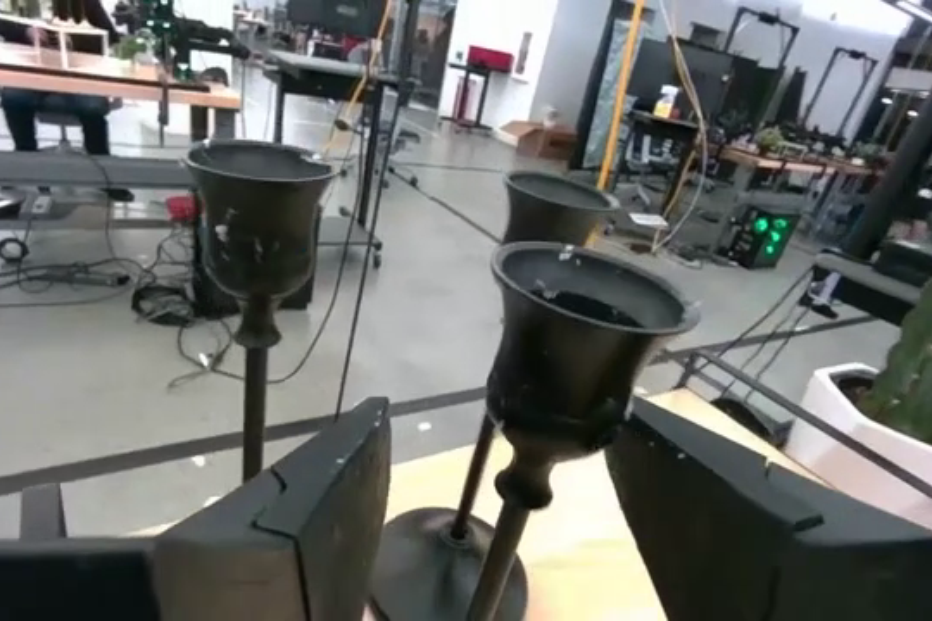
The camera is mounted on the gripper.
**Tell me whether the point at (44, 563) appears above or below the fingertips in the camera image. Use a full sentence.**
In the camera image, the point at (44, 563) is below the fingertips.

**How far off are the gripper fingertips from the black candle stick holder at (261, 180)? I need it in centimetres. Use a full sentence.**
The black candle stick holder at (261, 180) lies roughly 6.4 cm from the fingertips.

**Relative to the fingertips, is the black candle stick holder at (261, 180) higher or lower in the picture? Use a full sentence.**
In the picture, the black candle stick holder at (261, 180) appears higher than the fingertips.

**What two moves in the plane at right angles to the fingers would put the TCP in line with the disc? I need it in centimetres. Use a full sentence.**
For the TCP to aim directly at the disc, the required in-plane correction is 1.6 cm left and 11.0 cm down.

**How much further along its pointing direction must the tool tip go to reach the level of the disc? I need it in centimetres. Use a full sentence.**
In the gripper's forward direction, the gap from the tips to the disc measures 7.6 cm.

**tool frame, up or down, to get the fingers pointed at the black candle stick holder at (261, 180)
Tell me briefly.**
Go up.

